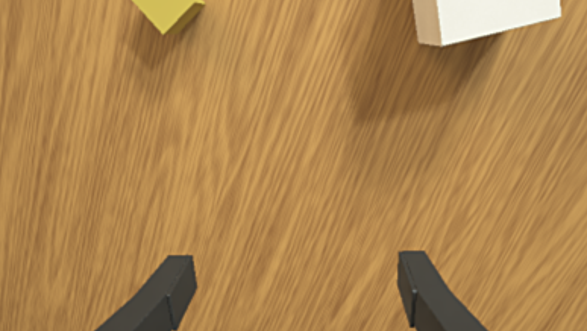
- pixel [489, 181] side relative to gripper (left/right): right
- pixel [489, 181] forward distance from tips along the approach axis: 10.6 cm
